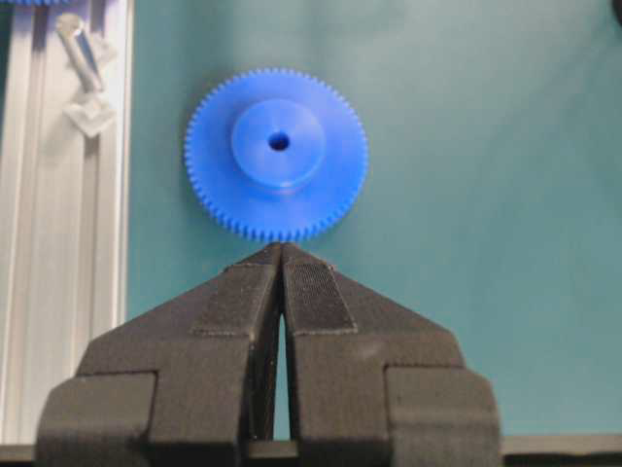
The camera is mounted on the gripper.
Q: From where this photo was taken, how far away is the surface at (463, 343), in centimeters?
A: about 33.9 cm
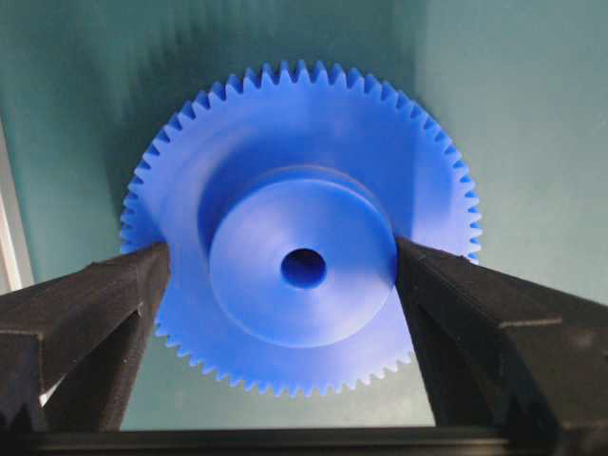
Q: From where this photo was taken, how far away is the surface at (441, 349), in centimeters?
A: about 13.5 cm
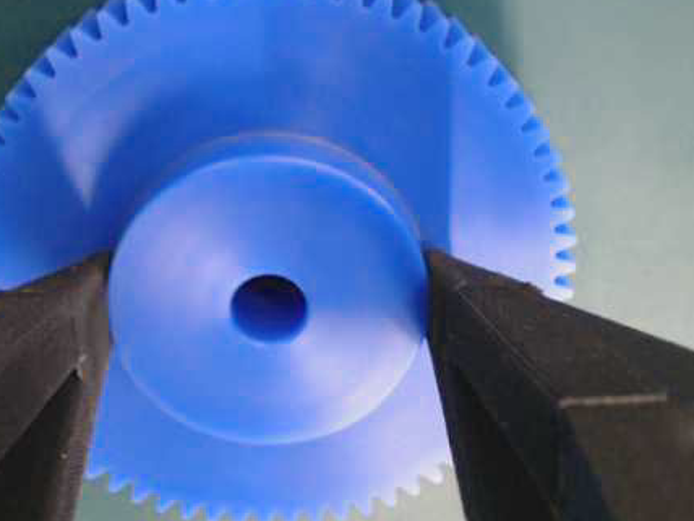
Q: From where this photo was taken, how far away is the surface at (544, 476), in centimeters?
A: about 10.8 cm
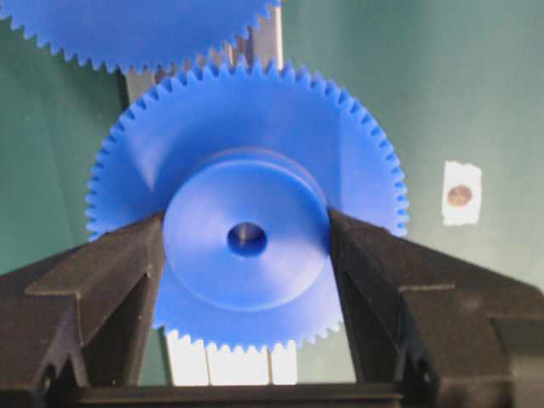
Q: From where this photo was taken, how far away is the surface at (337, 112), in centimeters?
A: about 15.2 cm
